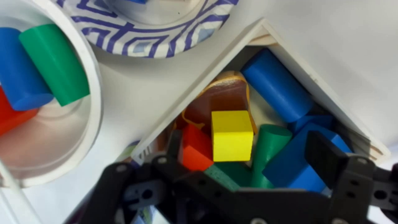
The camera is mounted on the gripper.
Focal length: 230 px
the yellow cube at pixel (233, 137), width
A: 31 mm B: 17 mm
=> A
